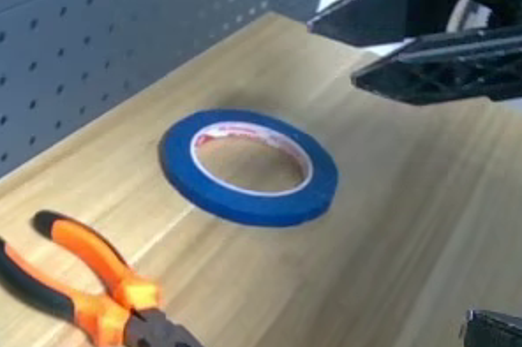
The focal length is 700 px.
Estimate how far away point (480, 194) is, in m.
0.479
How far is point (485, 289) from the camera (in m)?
0.407
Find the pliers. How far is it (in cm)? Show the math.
Location: (124, 317)
Edge pixels: (107, 345), (147, 279)
Size in the image = √((147 − 107)² + (345 − 279)²) = 77 px
Real size ≈ 3.8 cm
Depth = focal length × real size / size in the image = 700 × 3.8 / 77 = 34.5 cm
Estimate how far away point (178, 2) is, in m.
0.489
